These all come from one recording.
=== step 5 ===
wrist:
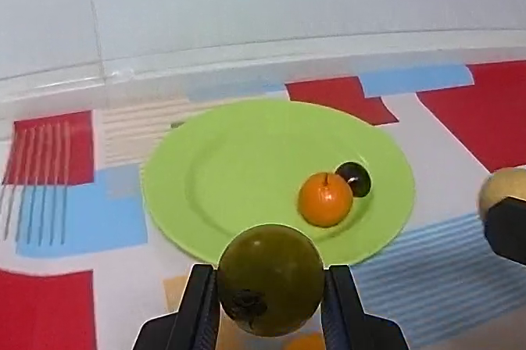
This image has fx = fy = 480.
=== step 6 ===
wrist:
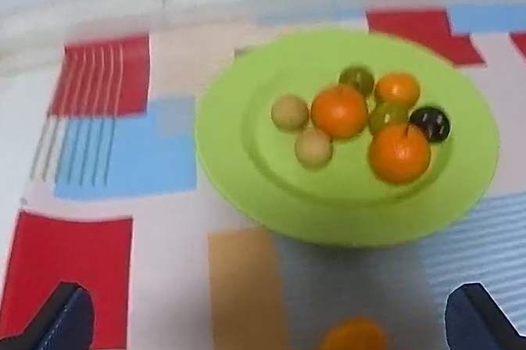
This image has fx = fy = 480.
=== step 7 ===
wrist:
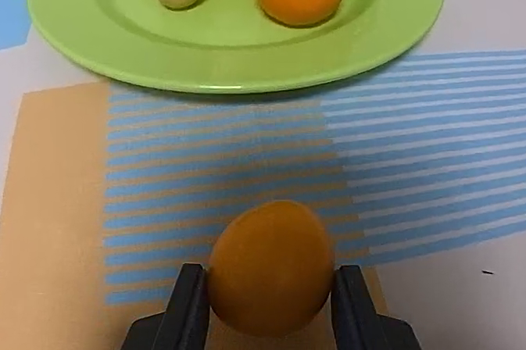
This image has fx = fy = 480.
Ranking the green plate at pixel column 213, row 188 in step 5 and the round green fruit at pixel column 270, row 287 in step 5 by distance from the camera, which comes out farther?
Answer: green plate
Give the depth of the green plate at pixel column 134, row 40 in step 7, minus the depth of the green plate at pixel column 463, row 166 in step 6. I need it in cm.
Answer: -11.1
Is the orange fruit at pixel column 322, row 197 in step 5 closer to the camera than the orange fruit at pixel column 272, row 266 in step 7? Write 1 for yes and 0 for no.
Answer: 0
